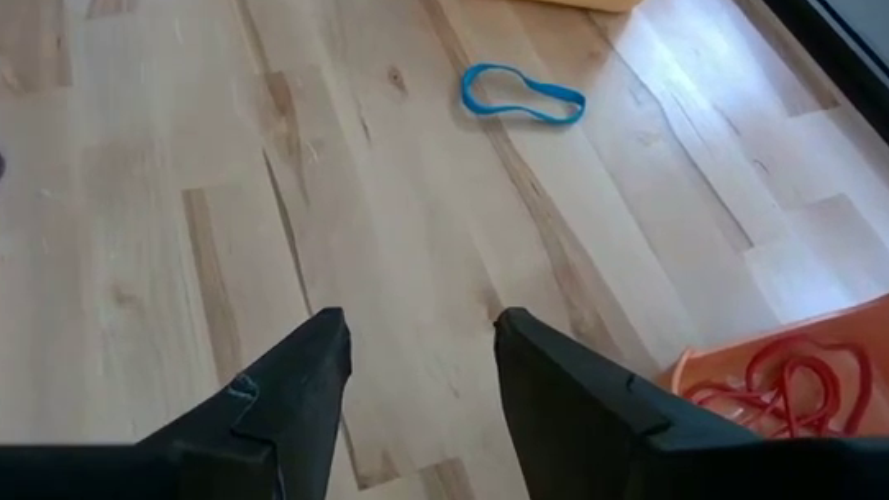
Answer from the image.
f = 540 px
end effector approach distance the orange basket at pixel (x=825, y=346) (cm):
10.3
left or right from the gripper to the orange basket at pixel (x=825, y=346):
right
